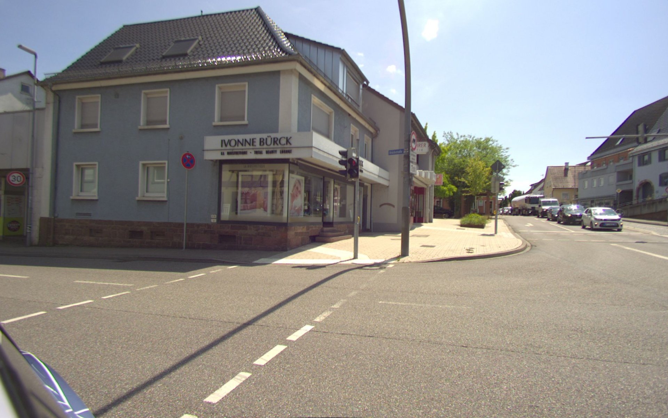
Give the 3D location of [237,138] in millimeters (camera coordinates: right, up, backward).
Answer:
(-3064, 2266, -11704)

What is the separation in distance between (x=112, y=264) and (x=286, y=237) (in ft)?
17.2

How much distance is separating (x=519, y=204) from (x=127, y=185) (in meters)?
59.9

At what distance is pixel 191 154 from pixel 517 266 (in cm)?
1114

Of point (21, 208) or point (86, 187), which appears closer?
point (86, 187)

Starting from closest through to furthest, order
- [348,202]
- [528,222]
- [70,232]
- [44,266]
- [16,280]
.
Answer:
[16,280] → [44,266] → [70,232] → [348,202] → [528,222]

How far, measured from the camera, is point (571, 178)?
70.4 m

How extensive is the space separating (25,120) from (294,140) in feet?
43.1

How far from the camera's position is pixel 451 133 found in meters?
44.2

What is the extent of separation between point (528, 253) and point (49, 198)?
62.5 ft

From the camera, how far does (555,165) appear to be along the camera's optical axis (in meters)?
73.5

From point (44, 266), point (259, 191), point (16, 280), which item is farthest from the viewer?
point (259, 191)

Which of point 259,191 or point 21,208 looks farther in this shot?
point 21,208

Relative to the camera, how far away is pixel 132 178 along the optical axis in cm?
1360

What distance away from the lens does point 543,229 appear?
24.5 metres

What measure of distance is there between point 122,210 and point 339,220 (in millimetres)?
8969

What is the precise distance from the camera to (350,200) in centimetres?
1825

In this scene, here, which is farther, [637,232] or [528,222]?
[528,222]

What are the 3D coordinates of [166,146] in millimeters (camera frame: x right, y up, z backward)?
(-6151, 2277, -13174)

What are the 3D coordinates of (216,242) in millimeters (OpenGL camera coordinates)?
(-4035, -1209, -12494)

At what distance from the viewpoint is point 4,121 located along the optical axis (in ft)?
51.6

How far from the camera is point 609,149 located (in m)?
52.8

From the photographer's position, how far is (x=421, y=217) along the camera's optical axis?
1004 inches
